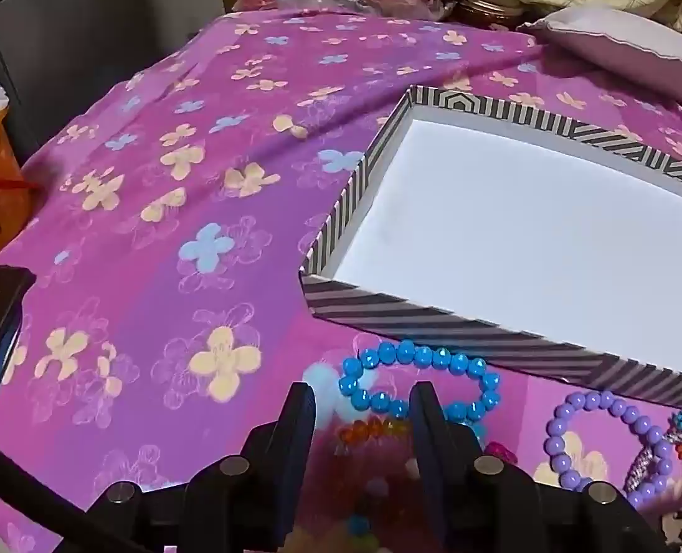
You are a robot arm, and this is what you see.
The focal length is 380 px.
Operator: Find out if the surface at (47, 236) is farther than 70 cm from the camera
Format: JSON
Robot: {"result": false}
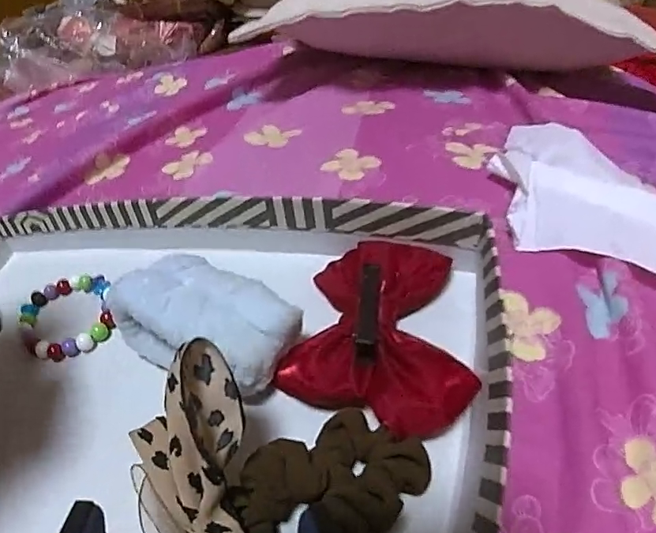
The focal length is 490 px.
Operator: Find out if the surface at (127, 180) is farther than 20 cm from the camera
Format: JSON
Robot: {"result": true}
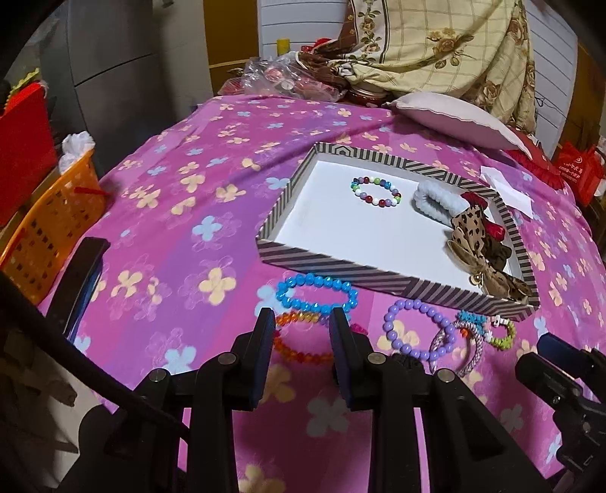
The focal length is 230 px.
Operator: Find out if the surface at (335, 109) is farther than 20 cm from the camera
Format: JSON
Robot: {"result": true}
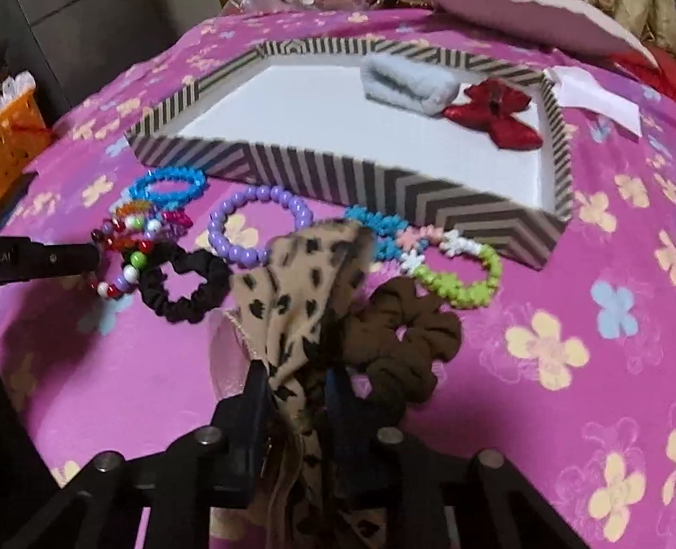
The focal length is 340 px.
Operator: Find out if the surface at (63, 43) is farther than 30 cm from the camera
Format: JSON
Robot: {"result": true}
